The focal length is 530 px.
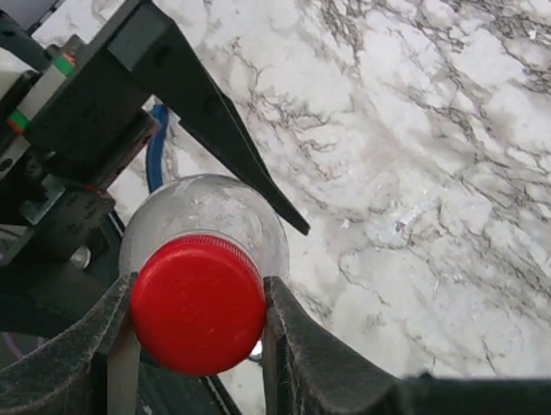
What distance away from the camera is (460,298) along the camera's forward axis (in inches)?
16.73

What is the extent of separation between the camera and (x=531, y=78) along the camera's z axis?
0.45 metres

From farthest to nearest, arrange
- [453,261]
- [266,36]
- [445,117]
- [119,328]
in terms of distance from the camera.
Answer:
1. [266,36]
2. [445,117]
3. [453,261]
4. [119,328]

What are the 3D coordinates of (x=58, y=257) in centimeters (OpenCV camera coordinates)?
(-10.4, 2.4, 24.3)

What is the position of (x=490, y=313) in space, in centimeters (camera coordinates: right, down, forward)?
(16.4, 8.1, 41.6)

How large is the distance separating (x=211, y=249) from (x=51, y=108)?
8.5 cm

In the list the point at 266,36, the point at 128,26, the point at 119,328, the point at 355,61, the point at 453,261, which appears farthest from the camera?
the point at 266,36

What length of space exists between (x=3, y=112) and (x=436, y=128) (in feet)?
1.25

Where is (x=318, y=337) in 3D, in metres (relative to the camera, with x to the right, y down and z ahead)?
(0.008, 0.024, 0.096)

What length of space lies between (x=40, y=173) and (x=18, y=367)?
14.1cm

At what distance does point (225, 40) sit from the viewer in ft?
1.87

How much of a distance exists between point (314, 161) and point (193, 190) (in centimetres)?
31.4

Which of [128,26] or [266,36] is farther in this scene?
[266,36]

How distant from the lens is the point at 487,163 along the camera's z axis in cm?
44.7

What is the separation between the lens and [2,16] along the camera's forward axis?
21.0cm

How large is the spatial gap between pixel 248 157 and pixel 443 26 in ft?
1.16

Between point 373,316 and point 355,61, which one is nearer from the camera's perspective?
point 373,316

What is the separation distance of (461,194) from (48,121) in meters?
0.36

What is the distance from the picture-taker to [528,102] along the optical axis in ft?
1.47

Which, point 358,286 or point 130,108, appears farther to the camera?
point 358,286

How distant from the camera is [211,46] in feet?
1.88

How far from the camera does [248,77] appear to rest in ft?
1.79

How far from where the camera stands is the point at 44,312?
0.20 m
